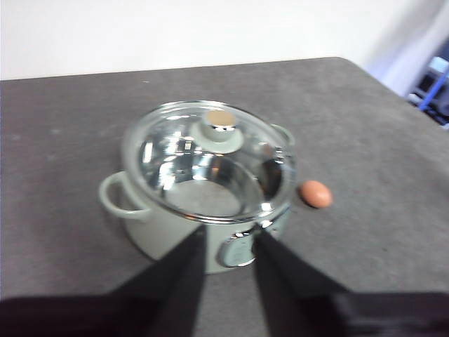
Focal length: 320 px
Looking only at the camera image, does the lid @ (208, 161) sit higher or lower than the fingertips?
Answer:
Higher.
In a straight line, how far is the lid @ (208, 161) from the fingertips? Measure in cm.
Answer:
40.9 cm.
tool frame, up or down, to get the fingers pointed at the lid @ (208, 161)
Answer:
Down.
